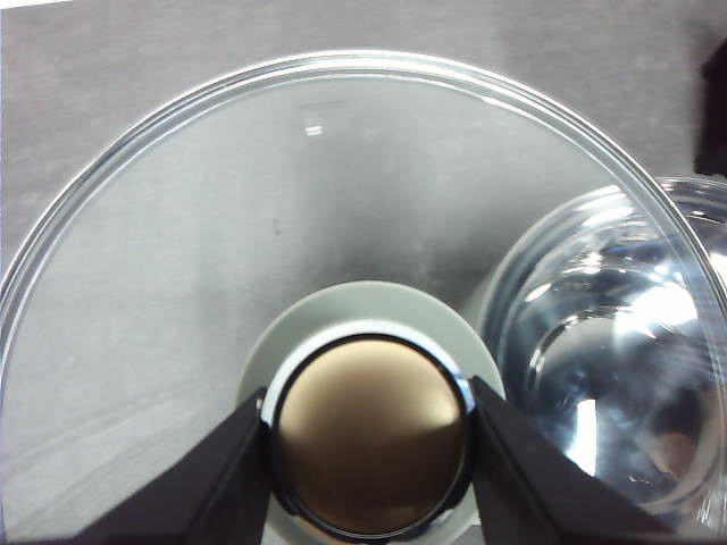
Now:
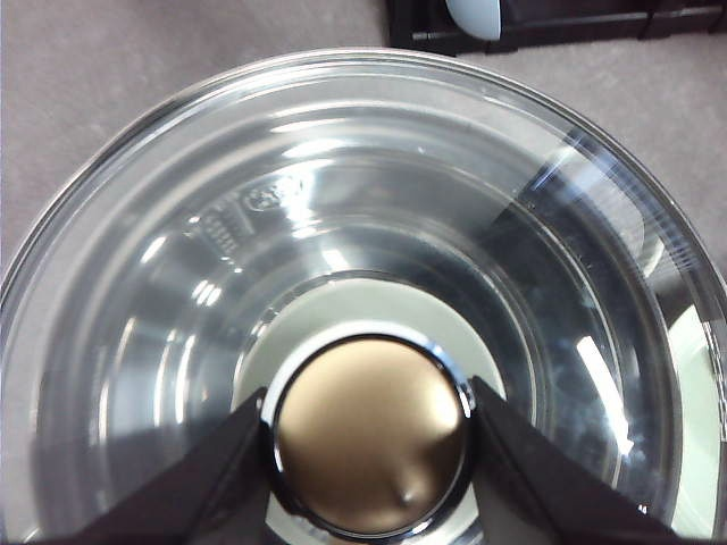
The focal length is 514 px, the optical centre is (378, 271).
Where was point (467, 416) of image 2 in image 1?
moved
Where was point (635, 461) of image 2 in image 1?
out of view
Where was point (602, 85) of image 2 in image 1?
out of view
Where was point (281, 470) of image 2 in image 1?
moved
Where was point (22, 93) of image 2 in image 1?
[413, 103]
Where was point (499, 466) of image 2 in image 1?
on the gripper
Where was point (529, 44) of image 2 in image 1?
out of view
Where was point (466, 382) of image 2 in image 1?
moved
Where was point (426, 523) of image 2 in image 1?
moved
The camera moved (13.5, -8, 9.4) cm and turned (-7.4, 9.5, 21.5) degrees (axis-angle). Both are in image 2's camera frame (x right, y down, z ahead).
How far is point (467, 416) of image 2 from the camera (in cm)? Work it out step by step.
Match in image 1: it moved, so can't triangulate
Depth by eye ≈ 10.0 cm
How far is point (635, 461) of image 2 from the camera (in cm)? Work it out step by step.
Match in image 1: out of view, so can't triangulate
Depth by eye ≈ 15.6 cm
